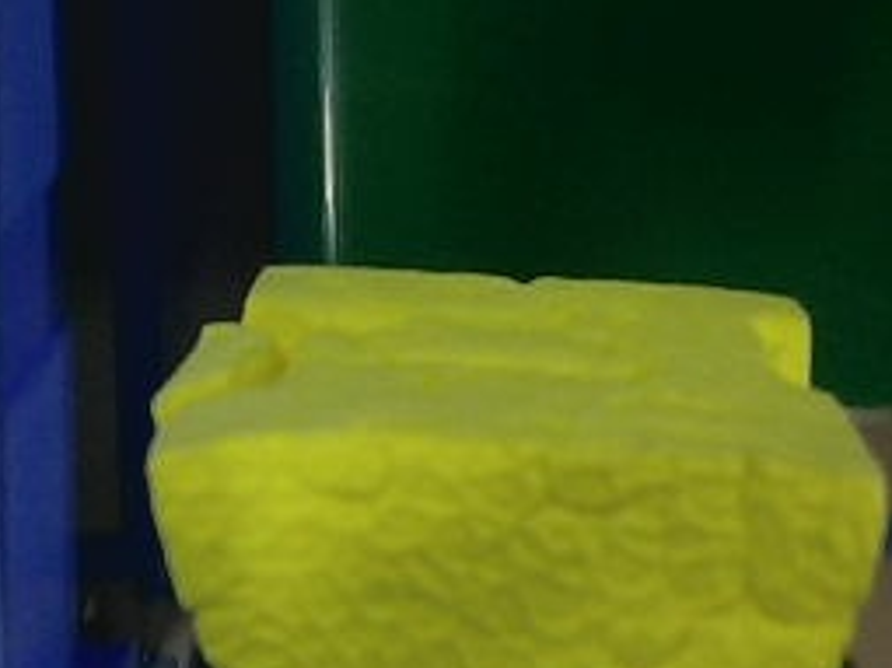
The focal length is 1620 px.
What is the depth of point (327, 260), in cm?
28.4
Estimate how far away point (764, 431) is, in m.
0.131
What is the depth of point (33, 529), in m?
0.262
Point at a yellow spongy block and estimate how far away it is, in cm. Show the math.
Position in the image: (526, 547)
Edges: (190, 605), (858, 605)
Size in pixels = 858 - 190 = 668 px
Actual size ≈ 5.4 cm
Depth = focal length × actual size / size in pixels = 1620 × 5.4 / 668 = 13.1 cm
